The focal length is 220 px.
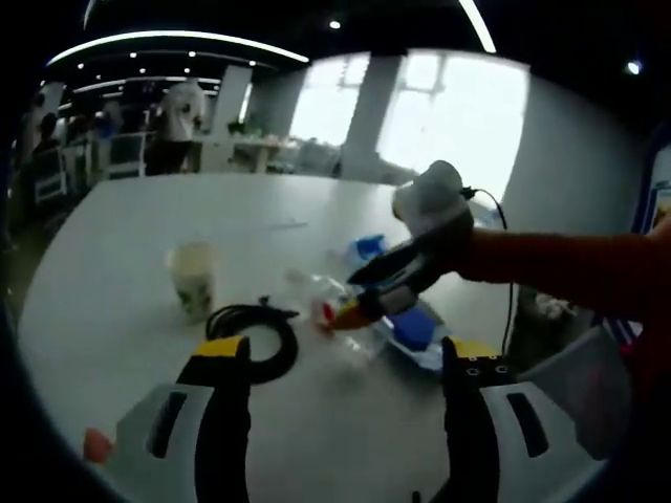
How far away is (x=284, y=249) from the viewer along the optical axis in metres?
0.452

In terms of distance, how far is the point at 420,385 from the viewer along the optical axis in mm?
234

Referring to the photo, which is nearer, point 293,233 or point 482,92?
point 293,233

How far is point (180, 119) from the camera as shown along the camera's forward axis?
1609 mm

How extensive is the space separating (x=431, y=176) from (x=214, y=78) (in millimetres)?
6088

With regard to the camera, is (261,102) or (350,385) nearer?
(350,385)

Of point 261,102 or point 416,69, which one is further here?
point 261,102

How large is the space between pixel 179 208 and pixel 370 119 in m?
2.993

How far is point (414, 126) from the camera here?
2.391m

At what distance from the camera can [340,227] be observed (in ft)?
2.108

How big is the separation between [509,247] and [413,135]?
2.729 meters

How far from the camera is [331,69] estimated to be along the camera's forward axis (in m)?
3.173

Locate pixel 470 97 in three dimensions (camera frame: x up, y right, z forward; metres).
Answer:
(1.665, 1.409, 1.785)

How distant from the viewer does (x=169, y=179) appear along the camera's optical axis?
668mm

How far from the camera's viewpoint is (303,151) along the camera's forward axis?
2.516 meters

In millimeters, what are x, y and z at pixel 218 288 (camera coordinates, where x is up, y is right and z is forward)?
(-64, -190, 296)

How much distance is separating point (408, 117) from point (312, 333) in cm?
289.8

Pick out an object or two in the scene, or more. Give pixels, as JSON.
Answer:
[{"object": "coiled black cable", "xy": [252, 331]}, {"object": "bottle", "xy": [336, 309]}]
